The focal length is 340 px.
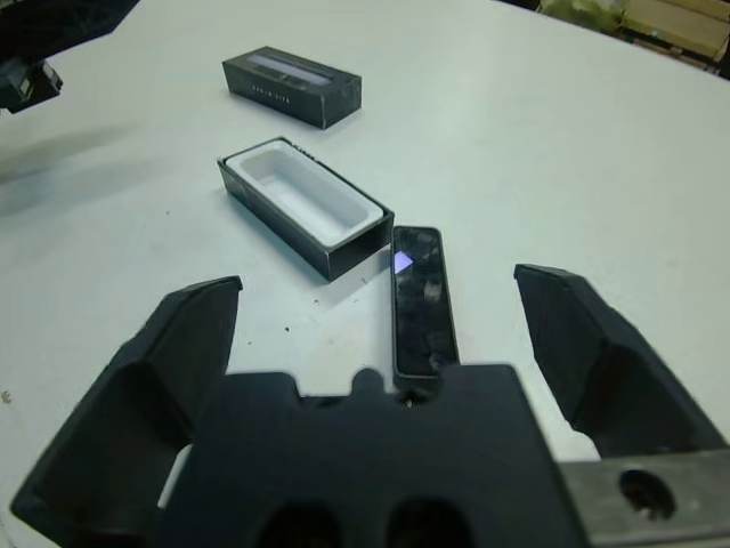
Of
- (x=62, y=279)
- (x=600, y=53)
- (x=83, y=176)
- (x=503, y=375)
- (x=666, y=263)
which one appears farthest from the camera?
(x=600, y=53)

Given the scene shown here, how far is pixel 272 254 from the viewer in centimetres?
19.0

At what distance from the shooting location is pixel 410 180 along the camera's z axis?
0.788ft

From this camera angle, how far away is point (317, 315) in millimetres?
167

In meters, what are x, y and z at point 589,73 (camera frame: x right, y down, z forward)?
(0.241, -0.249, 0.379)

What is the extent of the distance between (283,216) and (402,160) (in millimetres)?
118

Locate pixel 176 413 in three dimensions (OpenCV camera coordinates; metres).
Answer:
(-0.046, 0.028, 0.078)

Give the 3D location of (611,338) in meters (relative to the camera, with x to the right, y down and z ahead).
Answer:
(0.051, 0.010, 0.073)

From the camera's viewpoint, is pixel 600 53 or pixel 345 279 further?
pixel 600 53

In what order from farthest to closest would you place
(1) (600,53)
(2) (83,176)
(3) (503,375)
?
1. (1) (600,53)
2. (2) (83,176)
3. (3) (503,375)

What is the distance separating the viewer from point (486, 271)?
0.625 ft

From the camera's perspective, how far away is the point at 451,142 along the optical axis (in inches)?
10.78

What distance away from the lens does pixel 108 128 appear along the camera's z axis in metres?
0.263

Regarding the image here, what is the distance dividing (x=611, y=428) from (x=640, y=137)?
0.327 m

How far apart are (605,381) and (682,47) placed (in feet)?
9.133

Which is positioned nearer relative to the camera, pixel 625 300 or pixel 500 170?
pixel 625 300

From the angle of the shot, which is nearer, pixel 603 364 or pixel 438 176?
pixel 603 364

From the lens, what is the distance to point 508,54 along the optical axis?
1.328ft

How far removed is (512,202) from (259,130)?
0.668ft

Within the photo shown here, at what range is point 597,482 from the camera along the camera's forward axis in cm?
4.6

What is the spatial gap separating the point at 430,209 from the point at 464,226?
25 millimetres

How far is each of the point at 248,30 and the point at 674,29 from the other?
2.563 m

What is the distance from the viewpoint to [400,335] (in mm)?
144
